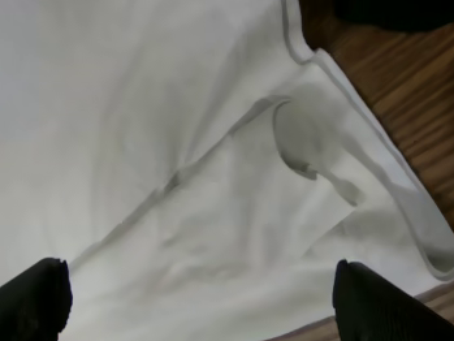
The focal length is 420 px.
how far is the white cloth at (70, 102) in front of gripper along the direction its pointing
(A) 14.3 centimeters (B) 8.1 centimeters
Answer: A
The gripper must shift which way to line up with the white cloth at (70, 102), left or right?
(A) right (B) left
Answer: B
